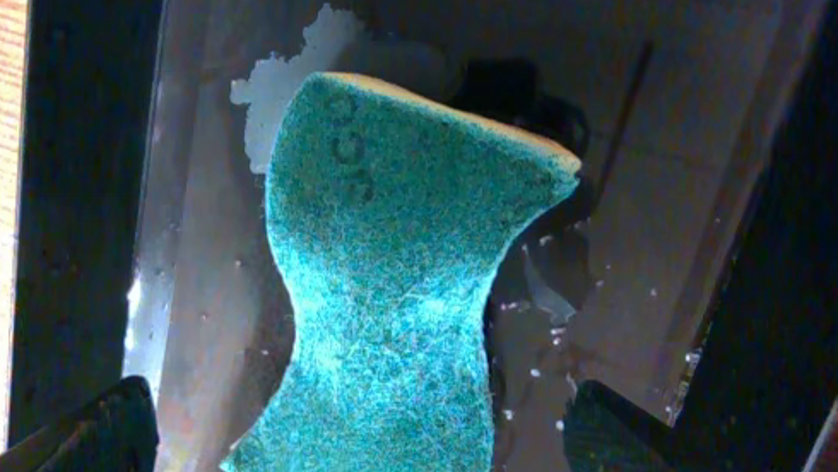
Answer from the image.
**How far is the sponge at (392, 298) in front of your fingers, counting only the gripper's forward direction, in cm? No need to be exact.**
4cm

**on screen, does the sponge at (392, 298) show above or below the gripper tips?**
above

